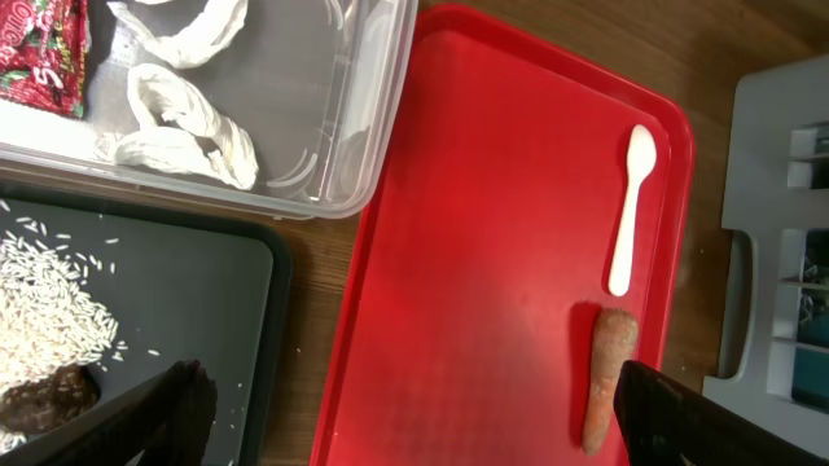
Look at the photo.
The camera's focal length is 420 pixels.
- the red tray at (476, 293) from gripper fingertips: 9.5 in.
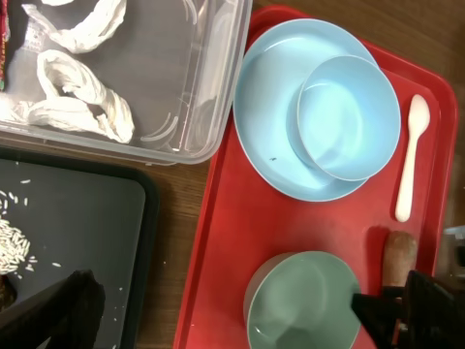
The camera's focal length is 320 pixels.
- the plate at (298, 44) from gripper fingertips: 11.5 in.
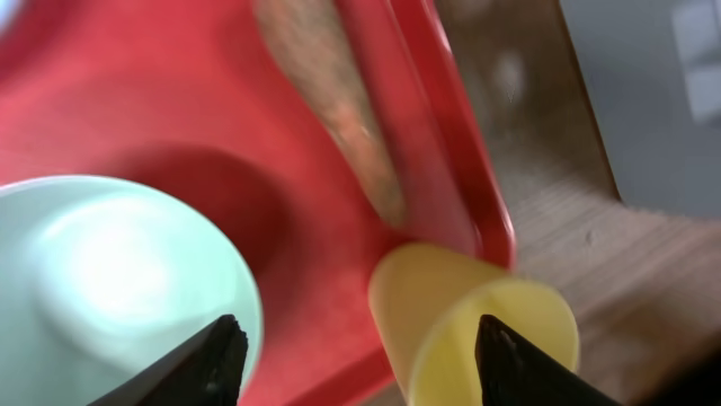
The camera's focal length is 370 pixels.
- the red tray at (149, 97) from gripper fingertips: 5.6 in.
